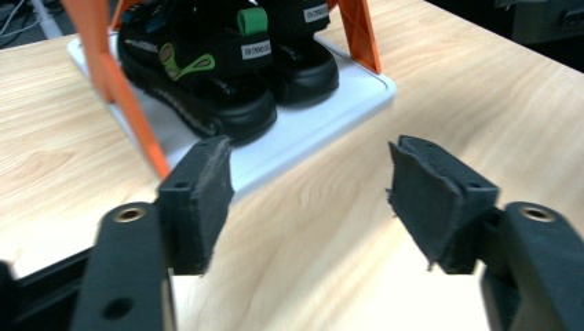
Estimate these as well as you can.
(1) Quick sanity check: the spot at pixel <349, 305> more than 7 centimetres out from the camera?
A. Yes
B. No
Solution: A
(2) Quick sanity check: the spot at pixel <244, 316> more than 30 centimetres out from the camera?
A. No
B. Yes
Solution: A
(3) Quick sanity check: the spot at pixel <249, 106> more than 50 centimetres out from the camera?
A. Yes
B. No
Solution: B
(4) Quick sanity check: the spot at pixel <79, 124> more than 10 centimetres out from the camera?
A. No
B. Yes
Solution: B
